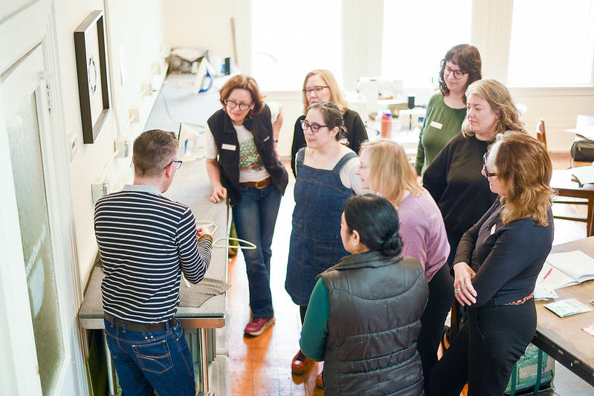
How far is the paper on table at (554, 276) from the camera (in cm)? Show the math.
Edges: (544, 264), (576, 284)
Real size ≈ 17.8 cm
Size in pixels = √((576 - 544)² + (284 - 264)²) = 38 px
Focal length ≈ 610 px
Distance from the camera = focal length · real size / size in pixels = 610 · 17.8 / 38 = 285.7 cm
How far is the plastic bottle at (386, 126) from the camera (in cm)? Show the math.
Edges: (386, 112), (385, 138)
Real size ≈ 22.4 cm
Size in pixels = √((386 - 385)² + (138 - 112)²) = 26 px
Distance from the camera = focal length · real size / size in pixels = 610 · 22.4 / 26 = 525.5 cm
